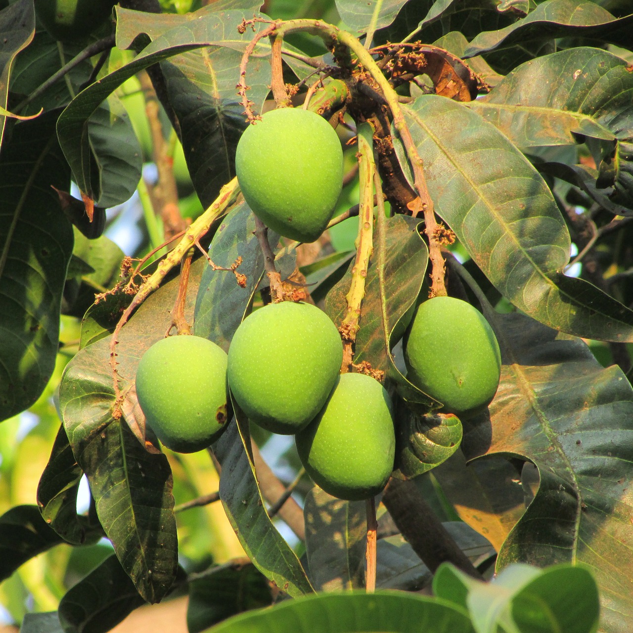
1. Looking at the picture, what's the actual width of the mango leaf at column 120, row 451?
6.5 centimetres.
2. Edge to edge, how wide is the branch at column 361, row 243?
0.9 centimetres.
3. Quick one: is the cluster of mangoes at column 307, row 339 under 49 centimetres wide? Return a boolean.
True
